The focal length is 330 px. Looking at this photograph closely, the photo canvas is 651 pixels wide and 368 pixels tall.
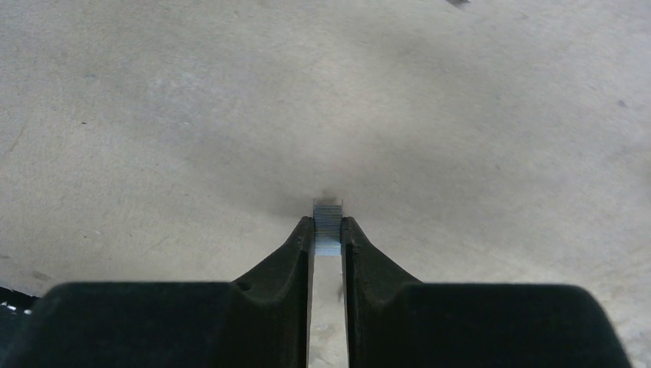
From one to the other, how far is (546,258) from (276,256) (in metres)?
0.144

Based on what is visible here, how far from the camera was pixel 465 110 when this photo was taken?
0.132 meters

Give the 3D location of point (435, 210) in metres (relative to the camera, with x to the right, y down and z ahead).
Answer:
(0.048, 0.010, 0.155)

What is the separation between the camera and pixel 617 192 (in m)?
0.149

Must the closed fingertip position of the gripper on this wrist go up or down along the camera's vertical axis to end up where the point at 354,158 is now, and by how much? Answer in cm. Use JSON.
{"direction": "up", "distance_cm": 2.9}

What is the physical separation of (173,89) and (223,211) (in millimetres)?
57

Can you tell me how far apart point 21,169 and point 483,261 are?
221mm

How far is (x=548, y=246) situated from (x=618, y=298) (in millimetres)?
61

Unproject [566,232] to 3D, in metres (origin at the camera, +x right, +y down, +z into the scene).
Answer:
(0.114, 0.021, 0.160)

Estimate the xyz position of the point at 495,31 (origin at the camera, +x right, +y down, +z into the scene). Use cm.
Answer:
(5.9, -5.7, 11.9)

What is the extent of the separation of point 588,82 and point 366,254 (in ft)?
0.363

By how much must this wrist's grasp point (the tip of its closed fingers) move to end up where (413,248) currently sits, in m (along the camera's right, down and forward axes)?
(0.042, 0.014, 0.016)

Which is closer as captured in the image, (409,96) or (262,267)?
(262,267)

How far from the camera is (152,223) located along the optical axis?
160 millimetres

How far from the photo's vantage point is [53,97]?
0.132m

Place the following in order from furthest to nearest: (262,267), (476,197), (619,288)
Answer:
(619,288)
(476,197)
(262,267)

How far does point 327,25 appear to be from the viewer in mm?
118

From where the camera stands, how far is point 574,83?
12.7 centimetres

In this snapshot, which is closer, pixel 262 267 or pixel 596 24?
pixel 262 267

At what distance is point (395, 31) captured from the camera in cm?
11.9

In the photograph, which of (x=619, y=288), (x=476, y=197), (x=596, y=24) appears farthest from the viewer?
(x=619, y=288)

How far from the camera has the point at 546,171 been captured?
0.145 m

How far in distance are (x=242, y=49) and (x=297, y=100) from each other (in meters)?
0.027

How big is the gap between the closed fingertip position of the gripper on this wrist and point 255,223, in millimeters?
36

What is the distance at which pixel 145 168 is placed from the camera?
0.479ft

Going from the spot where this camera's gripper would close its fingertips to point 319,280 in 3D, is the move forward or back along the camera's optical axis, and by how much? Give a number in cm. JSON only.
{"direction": "forward", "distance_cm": 2.7}

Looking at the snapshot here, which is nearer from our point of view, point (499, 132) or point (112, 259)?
point (499, 132)
